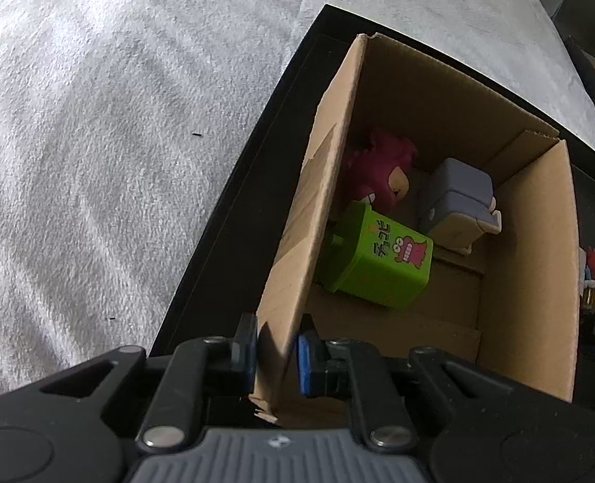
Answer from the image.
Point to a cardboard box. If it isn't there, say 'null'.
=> (528,258)
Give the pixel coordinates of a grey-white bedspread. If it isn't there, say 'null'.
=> (49,117)
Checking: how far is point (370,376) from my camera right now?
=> 3.2 inches
